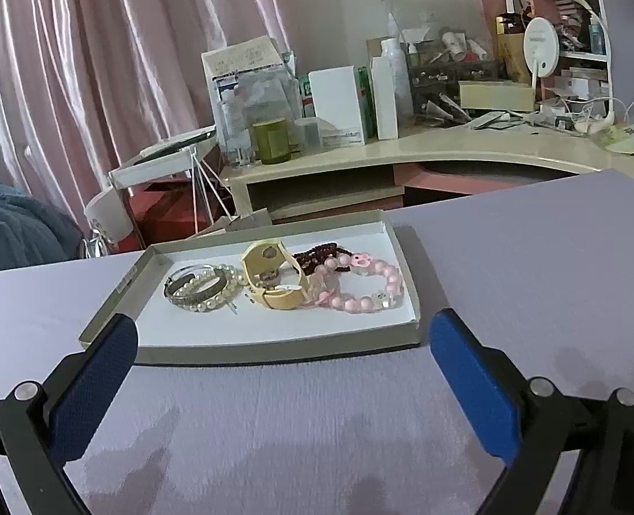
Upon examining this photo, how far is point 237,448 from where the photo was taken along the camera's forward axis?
19.9 centimetres

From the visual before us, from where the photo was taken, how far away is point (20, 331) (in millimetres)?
330

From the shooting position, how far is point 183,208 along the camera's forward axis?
2.625ft

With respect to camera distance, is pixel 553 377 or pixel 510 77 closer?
pixel 553 377

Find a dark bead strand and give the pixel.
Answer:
[319,254]

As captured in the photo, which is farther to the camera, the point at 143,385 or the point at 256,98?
the point at 256,98

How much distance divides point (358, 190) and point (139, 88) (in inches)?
30.68

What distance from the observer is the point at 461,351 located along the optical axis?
0.302 feet

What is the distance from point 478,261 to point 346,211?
496 millimetres

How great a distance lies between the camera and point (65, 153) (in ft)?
3.035

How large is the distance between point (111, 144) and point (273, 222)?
0.660 meters

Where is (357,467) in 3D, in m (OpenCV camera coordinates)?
(0.026, 0.123, 0.178)

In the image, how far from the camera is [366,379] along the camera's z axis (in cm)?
23.5

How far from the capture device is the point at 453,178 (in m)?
0.686

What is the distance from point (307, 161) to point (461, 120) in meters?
0.434

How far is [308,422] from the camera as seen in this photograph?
21.3cm

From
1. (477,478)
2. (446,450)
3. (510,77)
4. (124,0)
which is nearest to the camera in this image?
(477,478)

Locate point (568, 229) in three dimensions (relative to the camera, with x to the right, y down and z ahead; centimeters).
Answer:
(28.7, -2.2, 32.7)
